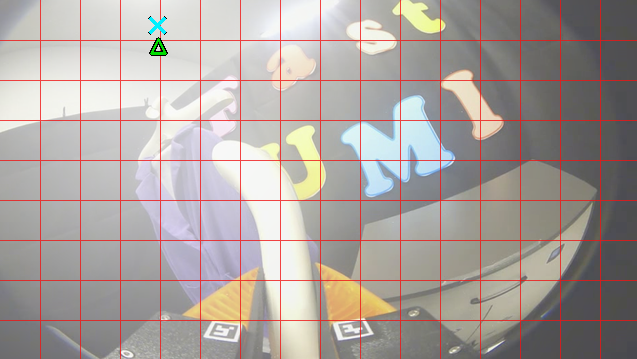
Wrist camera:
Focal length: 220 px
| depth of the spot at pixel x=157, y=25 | 140.3 cm |
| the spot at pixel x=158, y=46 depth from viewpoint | 182.2 cm |
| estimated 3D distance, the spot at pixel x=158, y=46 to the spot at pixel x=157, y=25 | 49.1 cm |
